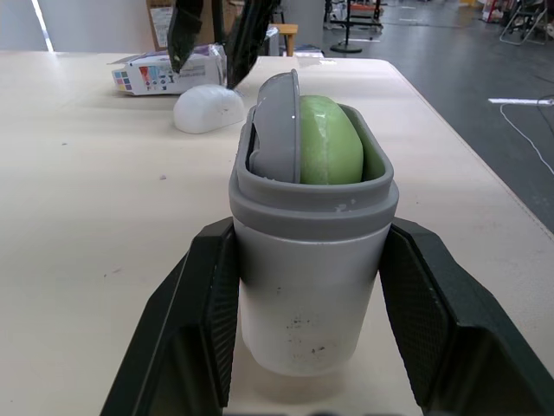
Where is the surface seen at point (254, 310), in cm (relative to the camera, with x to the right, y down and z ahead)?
(-0.6, 2.8, 9.3)

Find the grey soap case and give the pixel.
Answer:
(307, 287)

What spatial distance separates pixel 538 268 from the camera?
0.163m

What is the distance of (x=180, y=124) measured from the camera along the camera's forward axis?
0.950 feet

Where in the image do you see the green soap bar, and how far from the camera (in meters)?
[333, 152], 0.084 meters

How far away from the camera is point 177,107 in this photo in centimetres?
28.5

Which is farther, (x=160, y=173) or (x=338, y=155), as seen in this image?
(x=160, y=173)

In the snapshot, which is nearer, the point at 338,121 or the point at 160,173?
the point at 338,121

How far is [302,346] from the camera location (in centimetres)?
9.3

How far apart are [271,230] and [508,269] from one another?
0.484 feet

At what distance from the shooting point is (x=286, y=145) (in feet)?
0.267

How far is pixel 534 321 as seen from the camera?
136mm

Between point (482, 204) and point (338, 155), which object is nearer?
point (338, 155)

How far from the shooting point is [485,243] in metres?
0.179

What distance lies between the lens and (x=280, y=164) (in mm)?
82

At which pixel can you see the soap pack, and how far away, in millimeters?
(165, 71), 344 millimeters

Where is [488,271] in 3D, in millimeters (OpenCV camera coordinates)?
(102, 31, 161)

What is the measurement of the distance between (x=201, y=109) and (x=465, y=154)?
0.711 ft

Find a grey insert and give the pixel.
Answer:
[277,130]

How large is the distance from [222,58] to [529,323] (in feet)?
1.098
